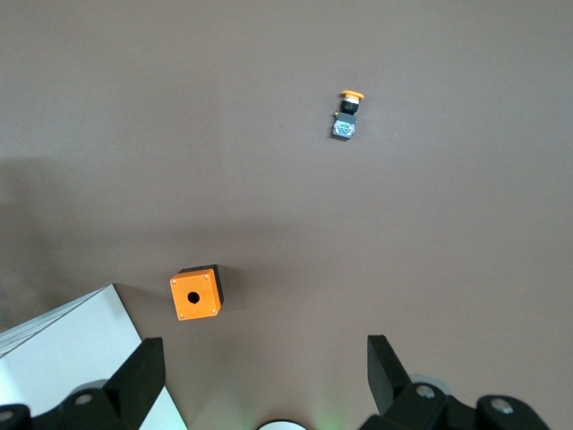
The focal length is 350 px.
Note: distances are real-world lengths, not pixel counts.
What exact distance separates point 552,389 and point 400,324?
335 mm

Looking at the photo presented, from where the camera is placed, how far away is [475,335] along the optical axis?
0.670 metres

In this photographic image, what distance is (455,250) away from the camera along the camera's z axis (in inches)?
25.43

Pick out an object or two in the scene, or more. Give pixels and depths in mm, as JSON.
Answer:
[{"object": "cabinet", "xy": [64, 349], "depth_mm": 489}]

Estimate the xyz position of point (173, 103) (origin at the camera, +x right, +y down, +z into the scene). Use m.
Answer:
(-0.207, -0.202, 0.618)

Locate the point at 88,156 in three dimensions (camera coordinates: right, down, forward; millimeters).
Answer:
(-370, -111, 636)

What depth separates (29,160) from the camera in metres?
0.639

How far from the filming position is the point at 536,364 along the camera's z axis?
676mm

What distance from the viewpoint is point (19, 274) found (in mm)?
672

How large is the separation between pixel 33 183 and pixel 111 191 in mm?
149

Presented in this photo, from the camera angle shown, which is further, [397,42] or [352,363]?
[352,363]

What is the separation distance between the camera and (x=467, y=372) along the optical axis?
68.3 cm

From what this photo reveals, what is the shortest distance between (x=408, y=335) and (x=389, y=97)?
17.75 inches

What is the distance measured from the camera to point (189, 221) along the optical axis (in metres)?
0.650

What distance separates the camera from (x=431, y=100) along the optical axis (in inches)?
23.86

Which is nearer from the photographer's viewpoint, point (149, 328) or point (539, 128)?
point (539, 128)

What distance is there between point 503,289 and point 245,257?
0.495m

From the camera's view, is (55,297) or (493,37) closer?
(493,37)
